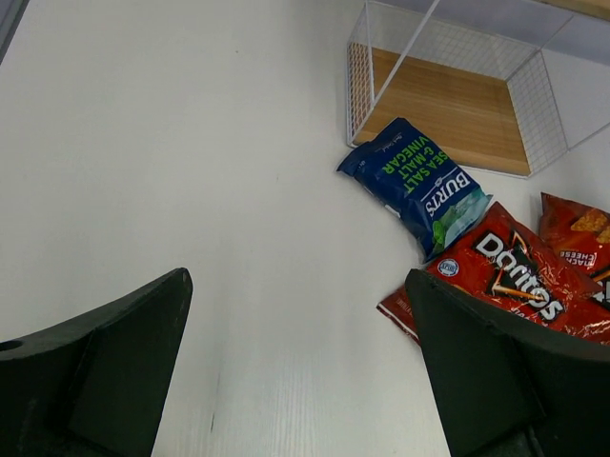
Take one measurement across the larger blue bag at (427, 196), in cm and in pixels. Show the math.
True span ≈ 16.5 cm
Endpoints: (373, 140), (461, 232)
Span in the image = √((461 - 373)² + (232 - 140)²) = 127 px
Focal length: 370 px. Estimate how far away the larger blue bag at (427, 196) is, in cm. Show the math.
Depth = focal length × true span / span in the image = 370 × 16.5 / 127 = 48.1 cm
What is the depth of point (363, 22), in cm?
60.3
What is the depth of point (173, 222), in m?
0.409
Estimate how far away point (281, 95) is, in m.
0.516
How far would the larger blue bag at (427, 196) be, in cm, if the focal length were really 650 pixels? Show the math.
Depth = focal length × true span / span in the image = 650 × 16.5 / 127 = 84.4 cm
